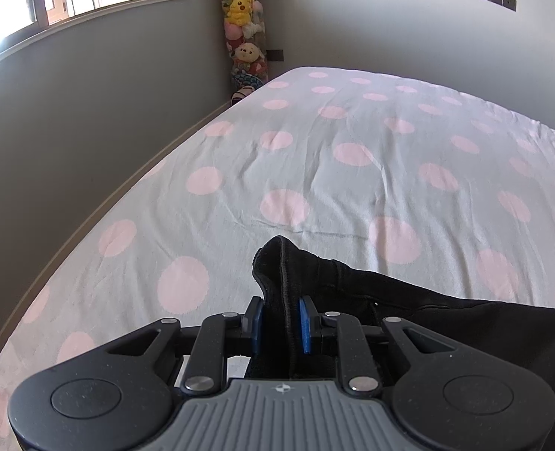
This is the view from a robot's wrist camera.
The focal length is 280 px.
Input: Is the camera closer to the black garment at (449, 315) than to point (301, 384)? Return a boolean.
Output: False
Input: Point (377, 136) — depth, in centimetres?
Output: 49.3 centimetres
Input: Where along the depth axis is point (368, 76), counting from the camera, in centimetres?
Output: 86.6 centimetres
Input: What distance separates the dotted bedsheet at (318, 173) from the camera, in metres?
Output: 0.413 metres
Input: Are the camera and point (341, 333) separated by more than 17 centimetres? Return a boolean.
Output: False
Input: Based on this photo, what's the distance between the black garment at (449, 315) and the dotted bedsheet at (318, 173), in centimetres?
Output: 28.0 centimetres
